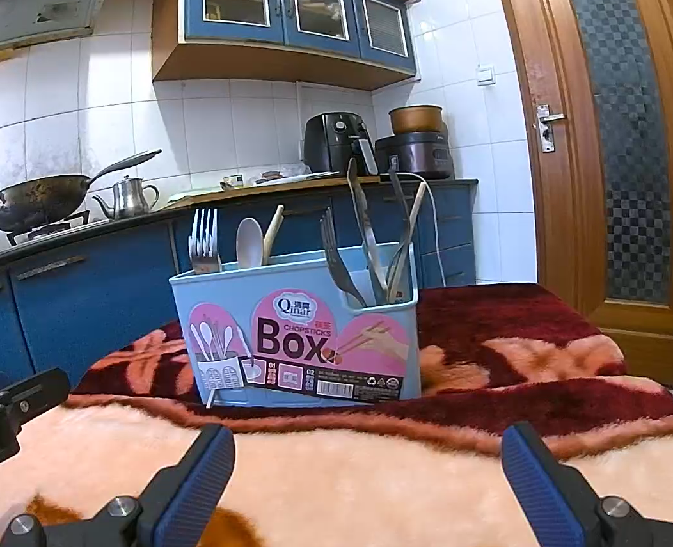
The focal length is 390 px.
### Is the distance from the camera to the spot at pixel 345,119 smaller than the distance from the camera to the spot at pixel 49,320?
no

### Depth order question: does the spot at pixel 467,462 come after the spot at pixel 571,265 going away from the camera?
no

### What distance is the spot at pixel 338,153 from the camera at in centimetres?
~135.4cm

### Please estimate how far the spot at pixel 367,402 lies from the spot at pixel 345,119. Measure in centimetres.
~126.6cm

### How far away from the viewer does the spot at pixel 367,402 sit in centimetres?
~27.4cm

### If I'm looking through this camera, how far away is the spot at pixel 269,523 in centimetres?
~16.2cm

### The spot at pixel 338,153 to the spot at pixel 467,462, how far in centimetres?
~128.4cm

